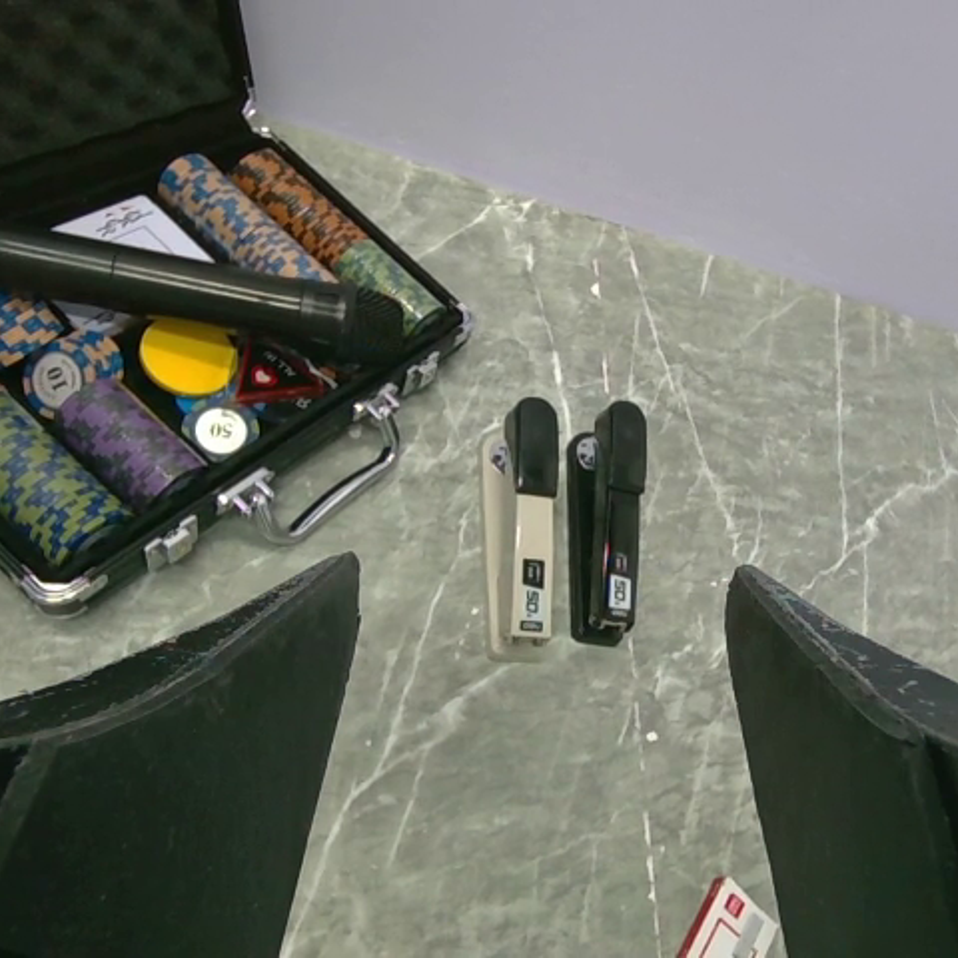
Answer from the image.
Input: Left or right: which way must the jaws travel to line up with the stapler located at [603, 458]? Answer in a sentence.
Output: Relative to the gripper, the stapler located at [603, 458] is on the right.
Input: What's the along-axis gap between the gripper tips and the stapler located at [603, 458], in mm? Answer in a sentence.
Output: In the gripper's forward direction, the gap from the tips to the stapler located at [603, 458] measures 247 millimeters.
